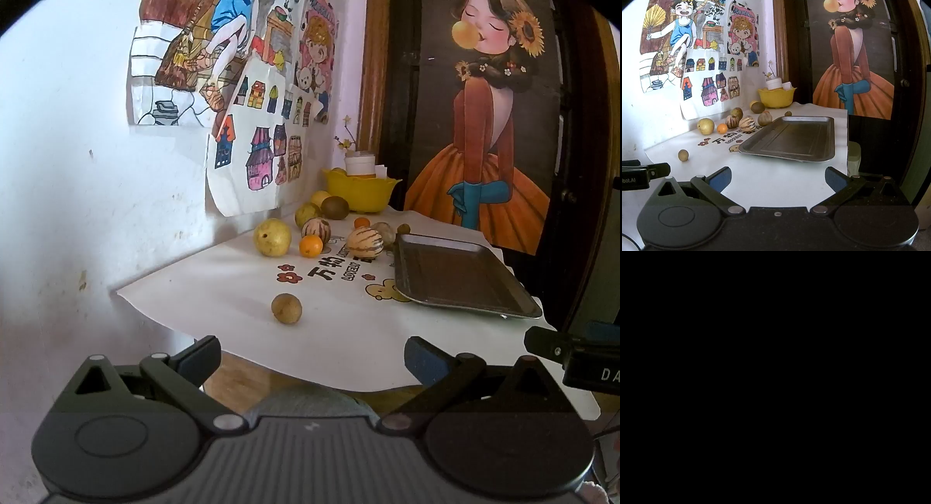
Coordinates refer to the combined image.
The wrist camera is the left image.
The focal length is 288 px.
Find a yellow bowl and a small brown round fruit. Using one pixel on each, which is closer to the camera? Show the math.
Yellow bowl: pixel (359, 190), depth ~ 68.4 cm
Small brown round fruit: pixel (285, 307), depth ~ 24.5 cm
Depths: 24.5 < 68.4
Answer: small brown round fruit
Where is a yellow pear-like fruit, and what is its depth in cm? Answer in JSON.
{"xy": [272, 237], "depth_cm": 37.0}
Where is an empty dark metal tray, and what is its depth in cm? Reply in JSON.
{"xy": [461, 276], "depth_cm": 40.1}
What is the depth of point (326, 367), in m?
0.208
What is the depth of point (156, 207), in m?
0.292
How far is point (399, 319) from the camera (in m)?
0.280
